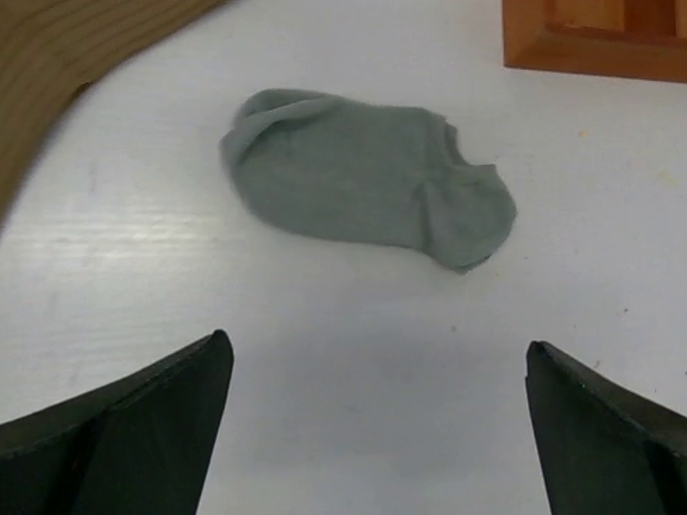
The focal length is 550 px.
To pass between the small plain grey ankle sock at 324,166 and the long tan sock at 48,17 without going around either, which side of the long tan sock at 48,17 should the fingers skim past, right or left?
Right
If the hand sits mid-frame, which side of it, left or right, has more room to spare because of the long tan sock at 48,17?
Right
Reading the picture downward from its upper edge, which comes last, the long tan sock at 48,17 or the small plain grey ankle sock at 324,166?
The small plain grey ankle sock
